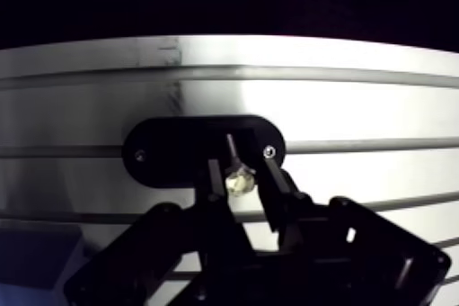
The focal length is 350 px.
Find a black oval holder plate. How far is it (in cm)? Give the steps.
Location: (171, 144)
Edge pixels: (122, 154), (285, 149)
Apparent span = √((285 - 122)² + (154 - 149)²) = 163 px
True span ≈ 10.4 cm
Depth = focal length × true span / apparent span = 350 × 10.4 / 163 = 22.3 cm
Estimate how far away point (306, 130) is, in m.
0.221
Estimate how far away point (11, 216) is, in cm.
24.3
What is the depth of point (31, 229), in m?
0.243
